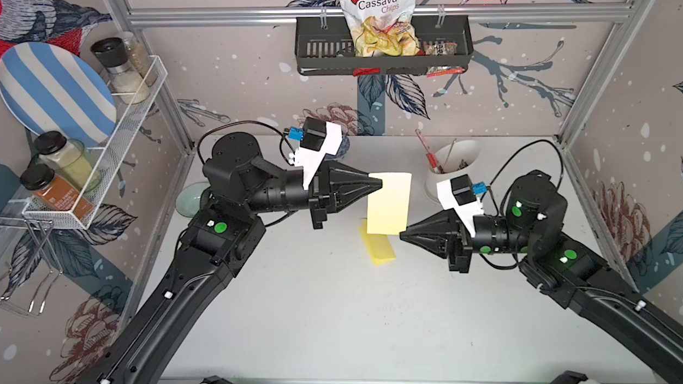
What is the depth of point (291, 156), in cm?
51.2
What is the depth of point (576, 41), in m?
1.061
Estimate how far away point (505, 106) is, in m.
1.228
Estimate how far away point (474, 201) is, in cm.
54.3
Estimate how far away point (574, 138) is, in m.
1.242
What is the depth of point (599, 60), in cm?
106.0
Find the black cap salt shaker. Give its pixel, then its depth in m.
(131, 90), 0.847 m
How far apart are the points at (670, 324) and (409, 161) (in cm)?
75.4
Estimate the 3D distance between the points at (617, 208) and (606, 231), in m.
0.073
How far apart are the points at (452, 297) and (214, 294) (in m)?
0.614
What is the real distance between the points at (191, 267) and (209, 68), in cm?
77.2
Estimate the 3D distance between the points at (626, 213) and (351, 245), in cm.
70.7
